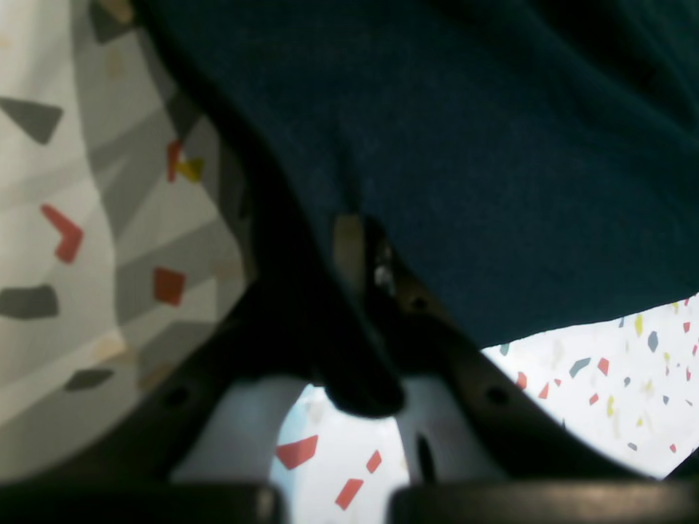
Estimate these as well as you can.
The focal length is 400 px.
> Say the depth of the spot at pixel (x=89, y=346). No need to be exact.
8 cm.
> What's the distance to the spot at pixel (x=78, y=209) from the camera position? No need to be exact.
8 cm.
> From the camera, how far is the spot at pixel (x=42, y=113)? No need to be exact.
8 cm.
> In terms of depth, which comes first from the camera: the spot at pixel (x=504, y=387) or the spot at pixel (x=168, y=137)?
The spot at pixel (x=504, y=387).
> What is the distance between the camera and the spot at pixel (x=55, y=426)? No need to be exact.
8 cm.
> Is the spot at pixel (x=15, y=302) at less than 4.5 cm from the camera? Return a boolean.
False
